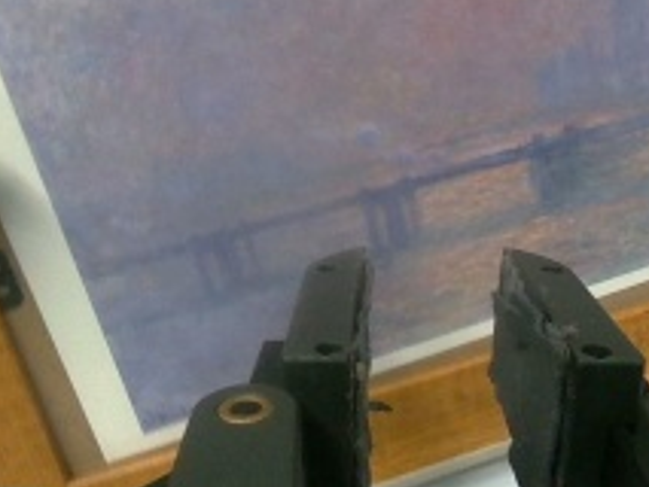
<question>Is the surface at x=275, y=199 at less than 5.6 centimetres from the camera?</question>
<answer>no</answer>
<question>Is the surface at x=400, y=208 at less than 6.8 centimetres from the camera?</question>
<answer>no</answer>
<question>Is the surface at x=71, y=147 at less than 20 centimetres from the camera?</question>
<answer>yes</answer>
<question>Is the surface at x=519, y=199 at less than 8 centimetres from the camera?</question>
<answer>no</answer>
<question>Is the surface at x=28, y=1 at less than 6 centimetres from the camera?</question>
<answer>no</answer>
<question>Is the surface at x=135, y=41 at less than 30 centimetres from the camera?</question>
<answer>yes</answer>
